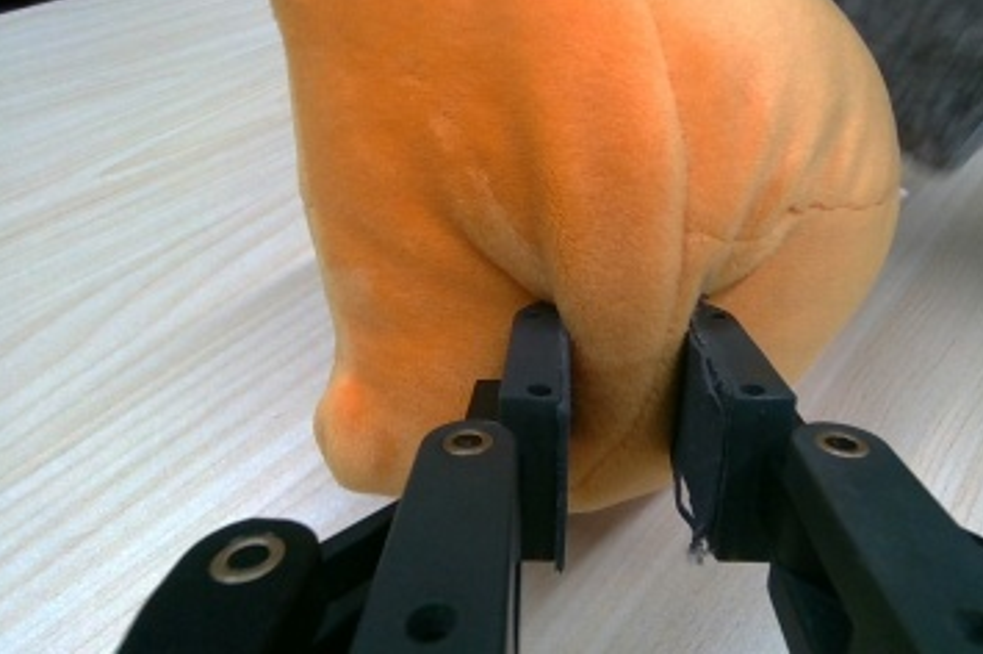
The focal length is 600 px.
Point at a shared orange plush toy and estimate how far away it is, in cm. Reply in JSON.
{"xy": [605, 151], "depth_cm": 7.9}
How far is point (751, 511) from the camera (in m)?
0.077
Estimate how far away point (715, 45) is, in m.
0.098
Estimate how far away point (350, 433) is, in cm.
10.4
